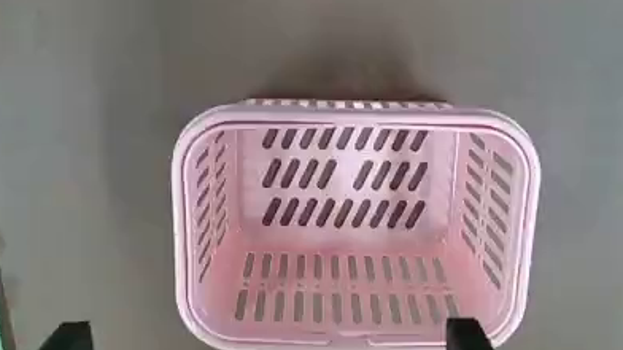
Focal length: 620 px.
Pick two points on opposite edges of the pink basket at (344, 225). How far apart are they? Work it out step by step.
Real span ≈ 27.4 cm
Edge pixels: (175, 222), (531, 233)
Span in the image = √((531 - 175)² + (233 - 222)²) = 356 px
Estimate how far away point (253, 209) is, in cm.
62.9
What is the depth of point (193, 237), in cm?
48.7
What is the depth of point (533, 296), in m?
0.643
